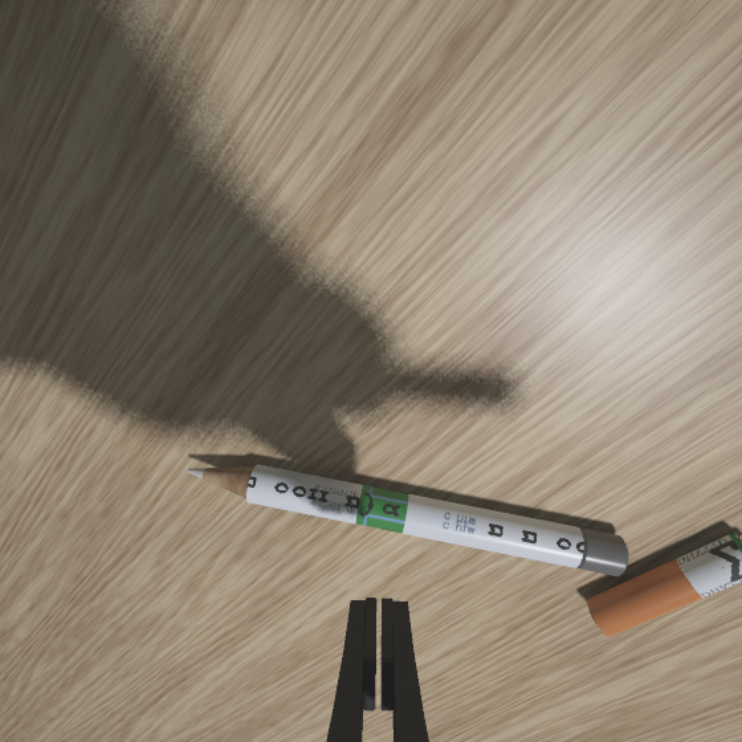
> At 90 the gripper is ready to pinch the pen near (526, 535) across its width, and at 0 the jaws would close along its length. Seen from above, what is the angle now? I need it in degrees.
8
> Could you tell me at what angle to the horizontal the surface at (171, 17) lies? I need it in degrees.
0
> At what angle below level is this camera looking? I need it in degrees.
63
